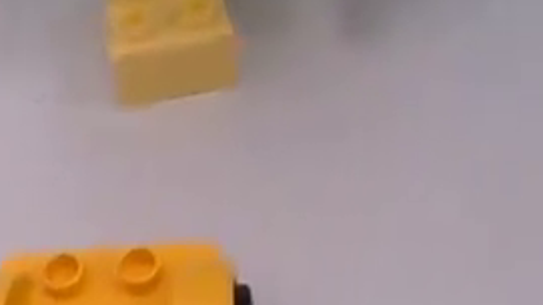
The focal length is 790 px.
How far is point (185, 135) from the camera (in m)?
0.211
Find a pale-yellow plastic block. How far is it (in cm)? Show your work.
Location: (169, 33)
Edge pixels: (106, 44), (230, 18)
Apparent size = sqrt((230 - 106)**2 + (44 - 18)**2) = 127 px
Real size ~ 3.3 cm
Depth = focal length * real size / apparent size = 790 * 3.3 / 127 = 20.5 cm
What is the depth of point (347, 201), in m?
0.191
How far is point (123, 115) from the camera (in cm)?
21.9
